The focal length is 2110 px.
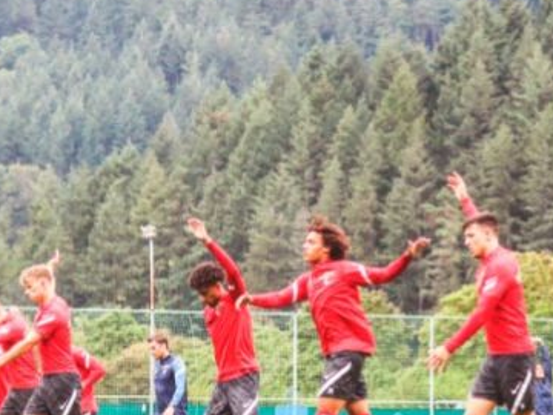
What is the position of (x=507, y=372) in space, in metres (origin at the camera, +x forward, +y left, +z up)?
(16.95, -1.85, -1.32)

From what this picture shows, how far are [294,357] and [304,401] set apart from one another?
2.89 ft

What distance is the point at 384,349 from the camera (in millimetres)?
40870

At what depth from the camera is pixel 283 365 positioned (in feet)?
127

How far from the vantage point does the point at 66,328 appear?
66.6 feet

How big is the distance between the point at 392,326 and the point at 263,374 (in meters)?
3.20

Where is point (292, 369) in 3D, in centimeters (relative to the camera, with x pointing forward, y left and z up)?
(3865, -30, -297)

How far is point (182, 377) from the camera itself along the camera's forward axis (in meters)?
24.7

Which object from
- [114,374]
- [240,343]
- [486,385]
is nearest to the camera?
[486,385]

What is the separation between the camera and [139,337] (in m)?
38.1

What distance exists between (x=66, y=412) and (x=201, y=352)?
59.9 feet

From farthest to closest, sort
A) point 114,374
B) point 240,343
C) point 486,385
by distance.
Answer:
point 114,374, point 240,343, point 486,385

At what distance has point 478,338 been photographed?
47.2 metres

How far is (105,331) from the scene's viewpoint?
38.3 metres

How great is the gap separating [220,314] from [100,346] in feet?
58.9

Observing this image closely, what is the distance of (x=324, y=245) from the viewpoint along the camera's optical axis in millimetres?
17758

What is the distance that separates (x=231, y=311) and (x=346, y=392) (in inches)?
123

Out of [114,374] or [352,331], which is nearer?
[352,331]

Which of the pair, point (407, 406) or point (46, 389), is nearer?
point (46, 389)

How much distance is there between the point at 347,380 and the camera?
17422 millimetres

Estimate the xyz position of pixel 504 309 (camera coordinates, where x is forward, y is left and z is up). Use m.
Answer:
(17.06, -1.83, -0.82)

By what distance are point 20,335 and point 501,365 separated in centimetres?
624
